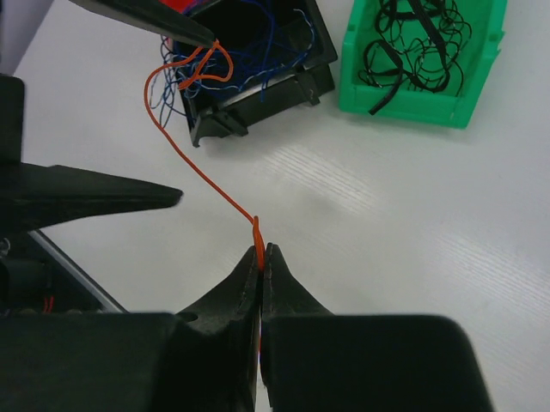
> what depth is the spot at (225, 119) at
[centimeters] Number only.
34.9
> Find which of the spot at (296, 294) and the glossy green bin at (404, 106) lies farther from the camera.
glossy green bin at (404, 106)
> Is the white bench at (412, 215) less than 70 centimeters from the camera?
yep
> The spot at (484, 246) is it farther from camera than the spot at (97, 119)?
nope
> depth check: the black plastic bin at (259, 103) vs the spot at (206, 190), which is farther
spot at (206, 190)
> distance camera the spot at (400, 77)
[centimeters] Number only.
31.0
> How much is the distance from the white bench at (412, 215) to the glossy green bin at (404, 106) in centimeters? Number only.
10.6
